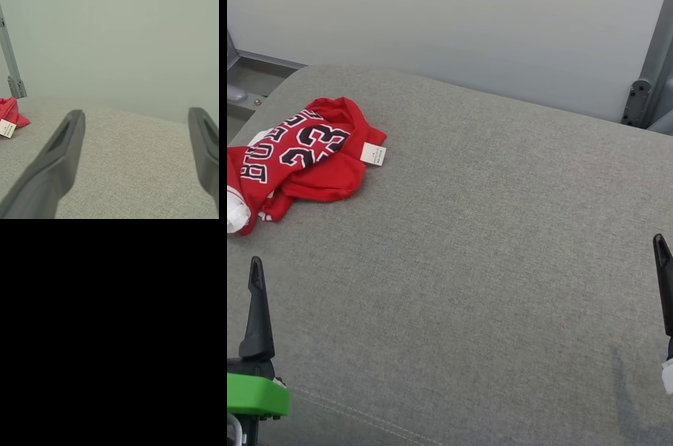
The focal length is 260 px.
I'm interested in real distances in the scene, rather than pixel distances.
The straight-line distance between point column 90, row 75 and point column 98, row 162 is 61 cm.
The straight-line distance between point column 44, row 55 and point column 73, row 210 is 85 cm.
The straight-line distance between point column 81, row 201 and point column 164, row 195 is 10 cm.
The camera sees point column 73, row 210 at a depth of 32 cm.
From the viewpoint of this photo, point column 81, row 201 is 33 cm away.
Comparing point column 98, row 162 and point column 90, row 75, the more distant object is point column 90, row 75.
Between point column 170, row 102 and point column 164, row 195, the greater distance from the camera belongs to point column 170, row 102.
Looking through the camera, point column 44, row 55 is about 107 cm away.
